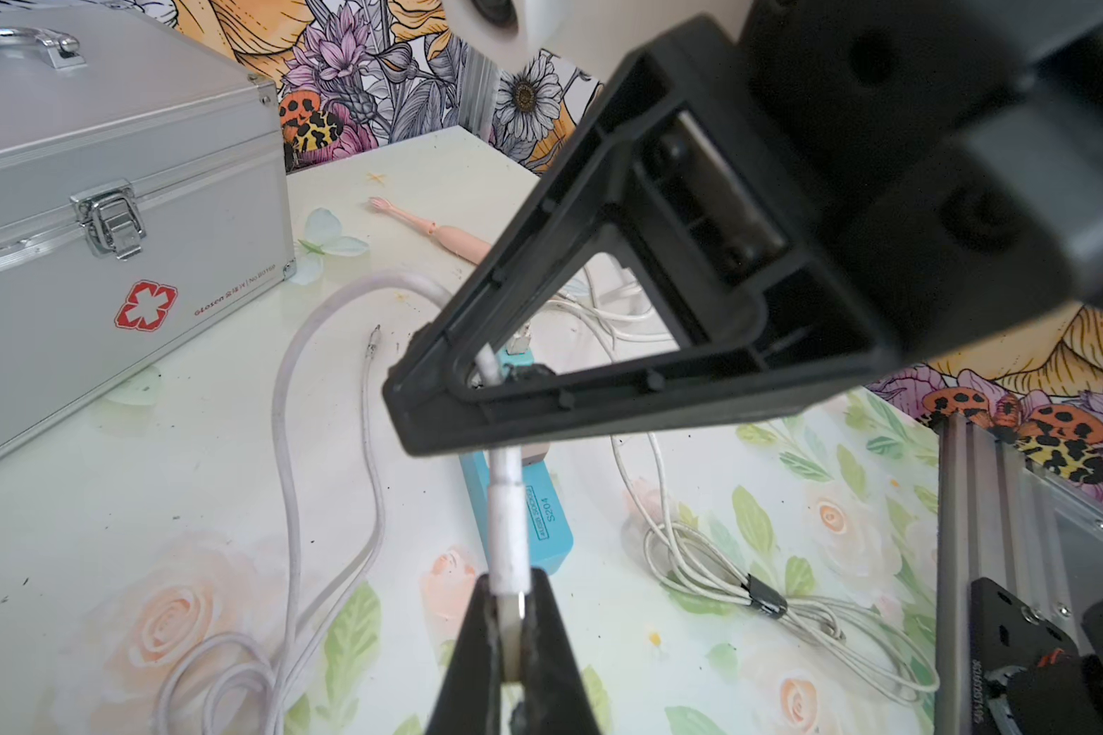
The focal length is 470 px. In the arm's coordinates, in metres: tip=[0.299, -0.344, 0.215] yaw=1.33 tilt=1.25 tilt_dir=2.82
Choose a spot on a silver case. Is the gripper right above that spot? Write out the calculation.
Silver case: at (36, 217)
Spot straight below the gripper: (516, 600)
Gap right in the image ≈ -0.230 m
Gap up in the image ≈ 0.178 m
Image right, in the arm's axes = (cos(yaw), sin(yaw)) = (cos(1.33), sin(1.33)) = (0.238, 0.971)
Image up, in the arm's axes = (-sin(yaw), cos(yaw)) = (-0.971, 0.238)
Move = gap right × image right + gap up × image up = -0.230 × (0.238, 0.971) + 0.178 × (-0.971, 0.238) = (-0.228, -0.181) m
Goal = tip + move = (0.299, -0.344) + (-0.228, -0.181) = (0.071, -0.525) m
Length of the move = √((-0.228)² + (-0.181)²) = 0.291 m
Lined up (within 0.02 m)? 0.291 ≥ 0.02, so no
